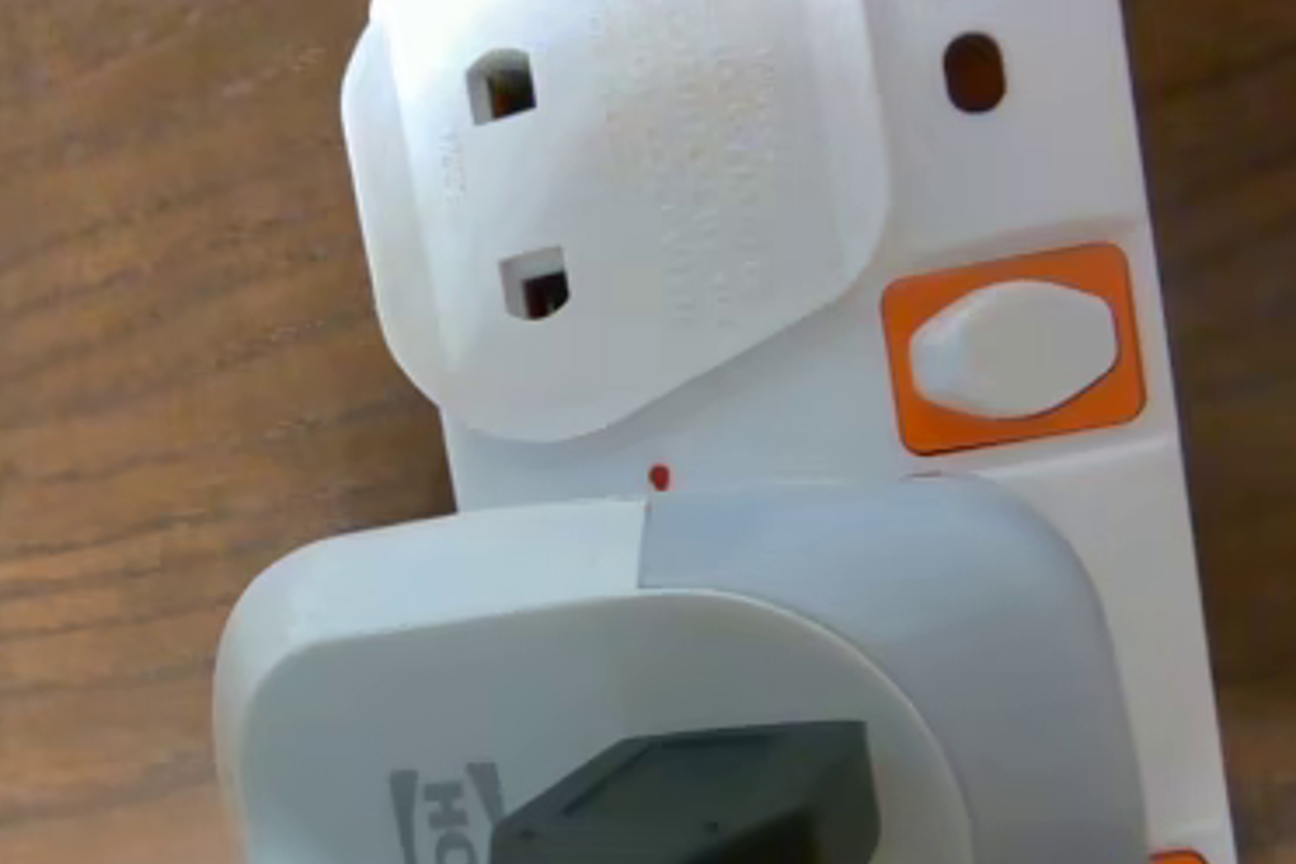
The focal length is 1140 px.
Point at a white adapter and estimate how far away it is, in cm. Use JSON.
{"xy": [754, 203], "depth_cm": 9.5}
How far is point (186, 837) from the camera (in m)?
0.158
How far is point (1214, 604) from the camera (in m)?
0.113
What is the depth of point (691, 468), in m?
0.102
